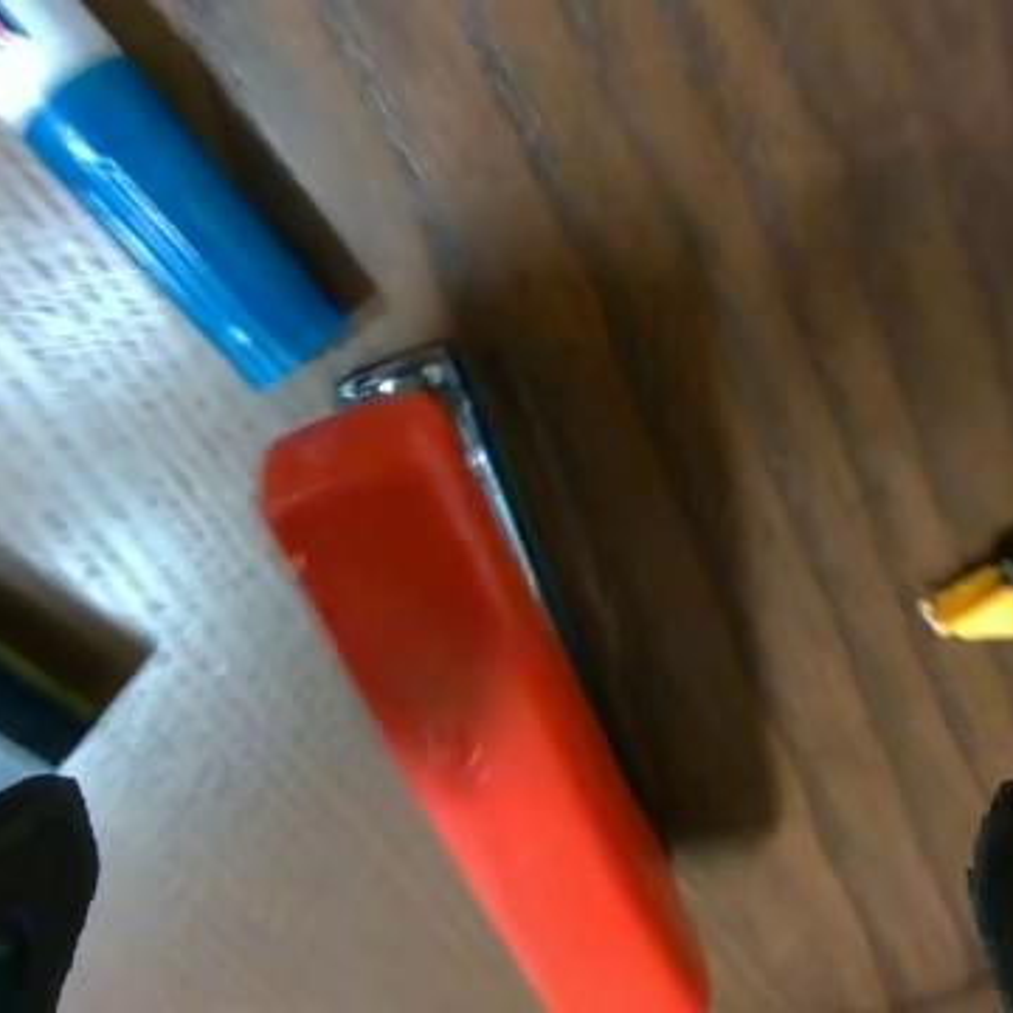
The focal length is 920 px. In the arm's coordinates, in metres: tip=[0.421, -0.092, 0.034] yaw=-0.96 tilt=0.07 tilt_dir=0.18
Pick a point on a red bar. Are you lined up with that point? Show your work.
Red bar: pixel (378, 510)
Where the gripper would land: (514, 790)
Error right in the picture: about -0.013 m
Error up in the picture: about 0.034 m
Picture right, in the arm's axes = (cos(yaw), sin(yaw)) = (cos(-0.96), sin(-0.96)) = (0.574, -0.819)
Picture up, in the arm's axes = (-sin(yaw), cos(yaw)) = (0.819, 0.574)
Move = error right * picture right + error up * picture up = -0.013 * (0.574, -0.819) + 0.034 * (0.819, 0.574) = (0.020, 0.030) m
New position = tip + move = (0.421, -0.092) + (0.020, 0.030) = (0.441, -0.062) m
Distance to move = sqrt(0.020^2 + 0.030^2) = 0.036 m
Lined up (within 0.02 m)? 0.036 >= 0.02, so no
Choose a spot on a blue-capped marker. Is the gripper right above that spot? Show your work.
Blue-capped marker: pixel (46, 68)
Where the gripper would land: (514, 790)
Error right in the picture: about -0.049 m
Error up in the picture: about 0.073 m
Picture right, in the arm's axes = (cos(yaw), sin(yaw)) = (cos(-0.96), sin(-0.96)) = (0.574, -0.819)
Picture up, in the arm's axes = (-sin(yaw), cos(yaw)) = (0.819, 0.574)
Move = error right * picture right + error up * picture up = -0.049 * (0.574, -0.819) + 0.073 * (0.819, 0.574) = (0.032, 0.082) m
New position = tip + move = (0.421, -0.092) + (0.032, 0.082) = (0.453, -0.010) m
Distance to move = sqrt(0.032^2 + 0.082^2) = 0.088 m
Lined up (within 0.02 m)? 0.088 >= 0.02, so no
